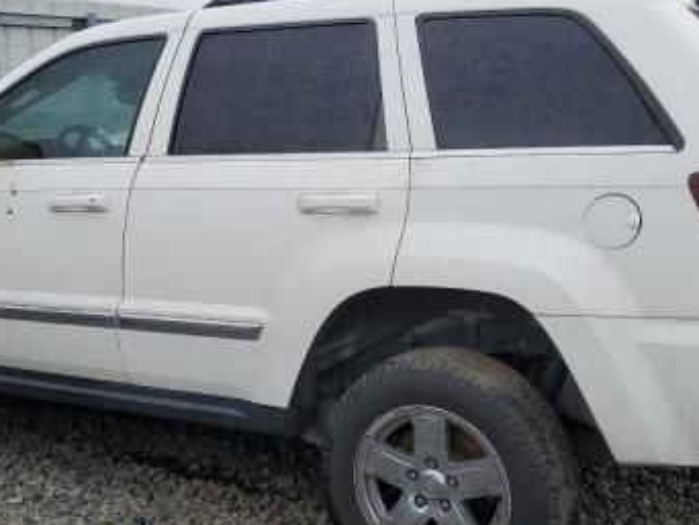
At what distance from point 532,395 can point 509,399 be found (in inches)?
3.8

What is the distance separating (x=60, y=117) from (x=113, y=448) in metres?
1.49

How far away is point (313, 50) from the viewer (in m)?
3.38

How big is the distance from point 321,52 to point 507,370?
1.24 metres

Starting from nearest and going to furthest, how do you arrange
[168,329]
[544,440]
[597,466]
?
[544,440], [168,329], [597,466]

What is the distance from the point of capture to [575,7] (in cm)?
298

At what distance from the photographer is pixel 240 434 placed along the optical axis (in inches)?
177

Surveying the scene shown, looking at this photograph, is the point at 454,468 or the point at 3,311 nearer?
the point at 454,468

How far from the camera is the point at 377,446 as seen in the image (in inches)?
121

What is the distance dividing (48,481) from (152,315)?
3.44 ft

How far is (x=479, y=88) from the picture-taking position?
3.08 meters

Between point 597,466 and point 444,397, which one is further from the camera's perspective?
point 597,466

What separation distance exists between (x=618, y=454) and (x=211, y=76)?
1887 millimetres

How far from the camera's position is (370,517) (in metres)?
3.10

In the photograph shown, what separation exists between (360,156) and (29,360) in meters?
1.58

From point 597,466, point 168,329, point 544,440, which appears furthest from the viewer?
point 597,466

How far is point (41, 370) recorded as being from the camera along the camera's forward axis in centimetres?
378

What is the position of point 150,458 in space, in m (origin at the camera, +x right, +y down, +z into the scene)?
(-0.86, 0.85, 4.26)

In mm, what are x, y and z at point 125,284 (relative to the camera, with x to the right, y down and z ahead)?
(-792, 80, 3494)

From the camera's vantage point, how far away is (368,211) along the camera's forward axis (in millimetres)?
3071

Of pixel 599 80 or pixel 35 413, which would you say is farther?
pixel 35 413

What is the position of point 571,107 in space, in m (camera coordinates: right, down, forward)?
(0.64, -0.45, 2.92)

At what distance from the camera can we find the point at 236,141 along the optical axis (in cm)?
341
